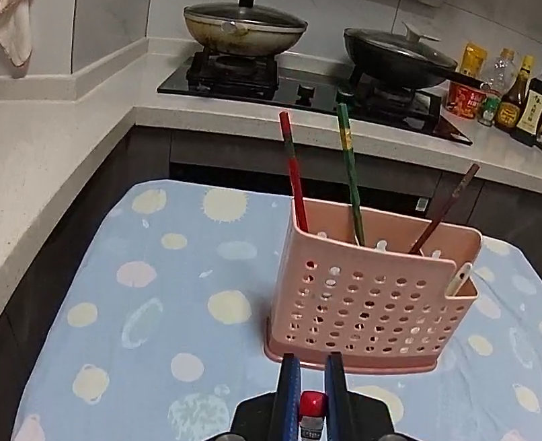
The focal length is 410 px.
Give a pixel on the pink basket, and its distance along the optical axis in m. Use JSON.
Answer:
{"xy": [372, 291], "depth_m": 0.331}

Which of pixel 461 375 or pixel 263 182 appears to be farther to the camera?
pixel 263 182

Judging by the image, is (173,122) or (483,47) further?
(483,47)

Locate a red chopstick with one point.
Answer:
(311, 429)

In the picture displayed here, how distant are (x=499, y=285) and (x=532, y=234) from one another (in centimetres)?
56.6

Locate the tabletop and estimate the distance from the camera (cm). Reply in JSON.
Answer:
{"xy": [190, 304], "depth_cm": 41.9}

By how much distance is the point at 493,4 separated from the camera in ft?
3.806

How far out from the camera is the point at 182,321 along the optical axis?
1.297 feet

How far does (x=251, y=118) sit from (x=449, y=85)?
2.591 feet

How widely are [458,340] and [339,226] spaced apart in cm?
21.3

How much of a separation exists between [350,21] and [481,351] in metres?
1.129

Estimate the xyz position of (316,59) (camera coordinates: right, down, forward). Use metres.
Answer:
(0.138, -0.527, 1.277)

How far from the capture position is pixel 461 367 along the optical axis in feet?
1.294

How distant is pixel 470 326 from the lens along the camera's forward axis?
1.486ft

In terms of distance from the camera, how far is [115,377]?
324 millimetres

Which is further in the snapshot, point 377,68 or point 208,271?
point 377,68

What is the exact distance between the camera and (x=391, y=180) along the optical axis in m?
0.878

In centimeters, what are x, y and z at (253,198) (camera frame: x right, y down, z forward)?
(-2.5, -3.1, 59.3)

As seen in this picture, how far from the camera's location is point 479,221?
941 mm

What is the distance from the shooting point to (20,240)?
1.232ft
